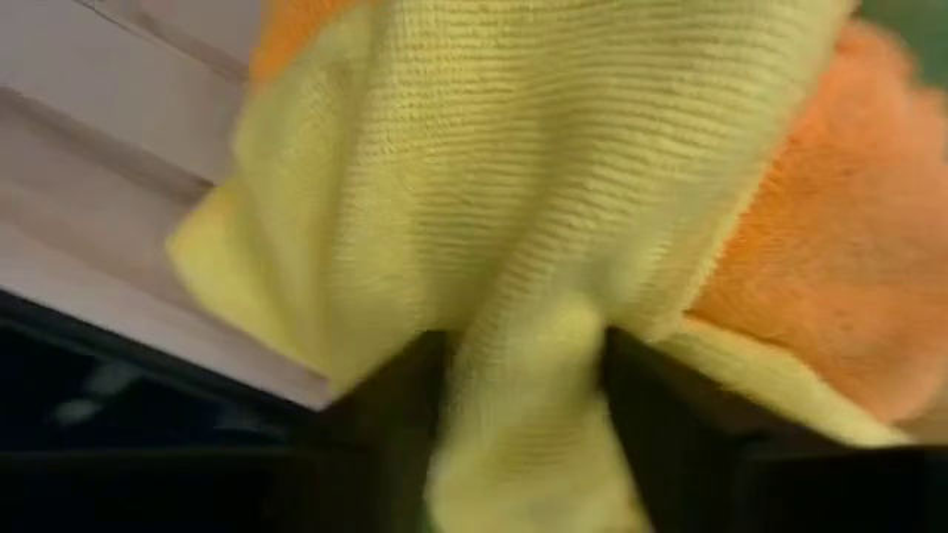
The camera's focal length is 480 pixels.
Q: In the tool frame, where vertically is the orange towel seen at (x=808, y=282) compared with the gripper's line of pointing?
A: up 0.6 in
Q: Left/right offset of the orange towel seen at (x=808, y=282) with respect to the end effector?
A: right 2.4 in
